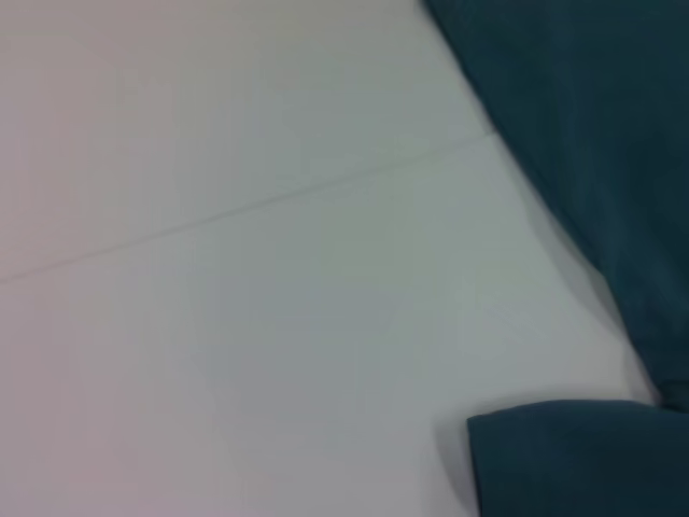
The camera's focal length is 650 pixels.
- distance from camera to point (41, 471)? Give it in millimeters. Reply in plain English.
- In camera coordinates, point (41, 471) has a depth of 262 mm.
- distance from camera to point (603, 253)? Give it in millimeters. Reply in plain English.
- In camera coordinates, point (603, 253) has a depth of 262 mm.
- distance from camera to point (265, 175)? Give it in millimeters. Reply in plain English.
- In camera coordinates, point (265, 175) has a depth of 330 mm.
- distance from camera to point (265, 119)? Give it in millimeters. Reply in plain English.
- In camera coordinates, point (265, 119) has a depth of 354 mm.
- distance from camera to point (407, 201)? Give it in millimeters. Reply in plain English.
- In camera coordinates, point (407, 201) has a depth of 301 mm.
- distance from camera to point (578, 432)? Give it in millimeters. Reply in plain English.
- In camera coordinates, point (578, 432) has a depth of 226 mm.
